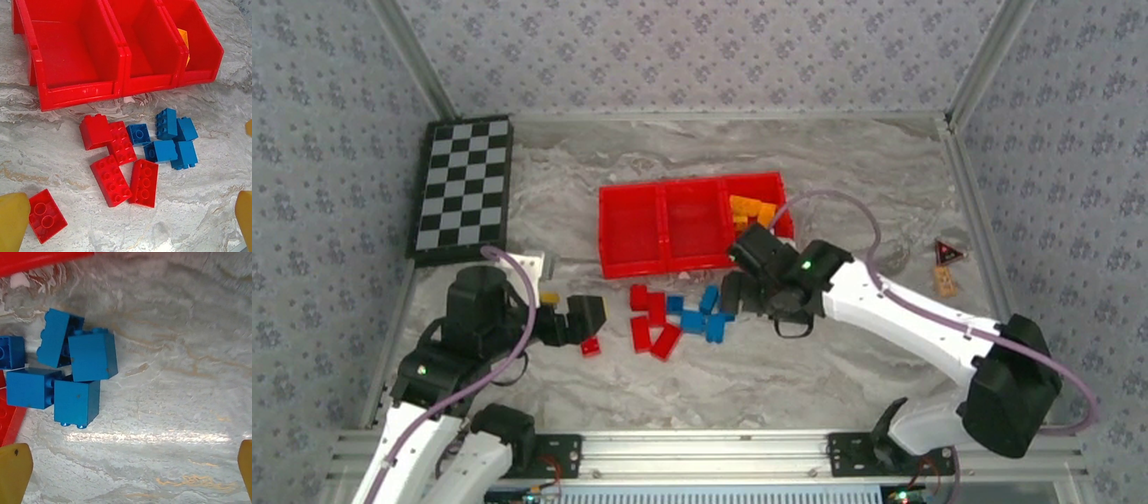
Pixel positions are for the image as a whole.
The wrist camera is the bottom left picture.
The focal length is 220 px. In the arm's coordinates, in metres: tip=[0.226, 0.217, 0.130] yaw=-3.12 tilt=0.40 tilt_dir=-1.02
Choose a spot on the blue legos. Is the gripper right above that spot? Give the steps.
Blue legos: at (90, 358)
Going straight down, the gripper lands at: (160, 396)
Offset right in the picture ~ -0.054 m
Offset up in the picture ~ 0.038 m
Picture right, in the arm's axes = (cos(yaw), sin(yaw)) = (cos(-3.12), sin(-3.12)) = (-1.000, -0.022)
Picture up, in the arm's axes = (-sin(yaw), cos(yaw)) = (0.022, -1.000)
Move = offset right * picture right + offset up * picture up = -0.054 * (-1.000, -0.022) + 0.038 * (0.022, -1.000) = (0.055, -0.037) m
Goal = tip + move = (0.226, 0.217) + (0.055, -0.037) = (0.281, 0.180) m
Length of the move = sqrt(0.055**2 + (-0.037)**2) = 0.066 m
Lined up (within 0.02 m)? 0.066 >= 0.02, so no
